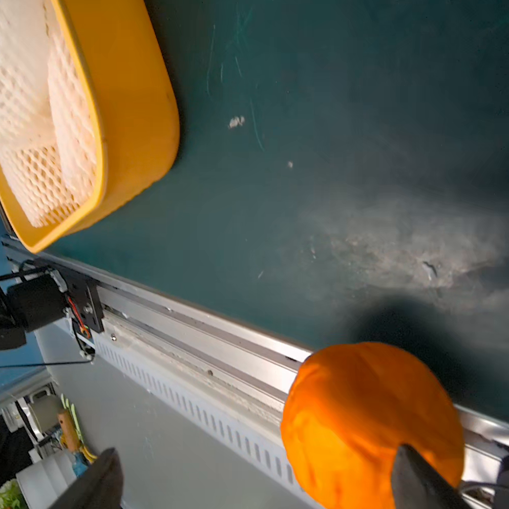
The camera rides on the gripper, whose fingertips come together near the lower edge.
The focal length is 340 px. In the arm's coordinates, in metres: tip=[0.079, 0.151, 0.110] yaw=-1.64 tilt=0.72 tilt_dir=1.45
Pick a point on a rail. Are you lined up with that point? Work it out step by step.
Rail: pixel (209, 349)
Spot straight below the gripper: (359, 356)
Error right in the image ≈ -0.146 m
Error up in the image ≈ -0.091 m (measured in the arm's xy plane; from this camera angle, the point appears above the landing spot)
Image right, in the arm's axes = (cos(yaw), sin(yaw)) = (cos(-1.64), sin(-1.64)) = (-0.069, -0.998)
Image up, in the arm's axes = (-sin(yaw), cos(yaw)) = (0.998, -0.069)
Move = error right · image right + error up · image up = -0.146 · (-0.069, -0.998) + (-0.091) · (0.998, -0.069) = (-0.081, 0.152) m
New position = tip + move = (0.079, 0.151) + (-0.081, 0.152) = (-0.002, 0.303) m
Length of the move = √((-0.081)² + 0.152²) = 0.172 m
Lined up (within 0.02 m)? 0.172 ≥ 0.02, so no
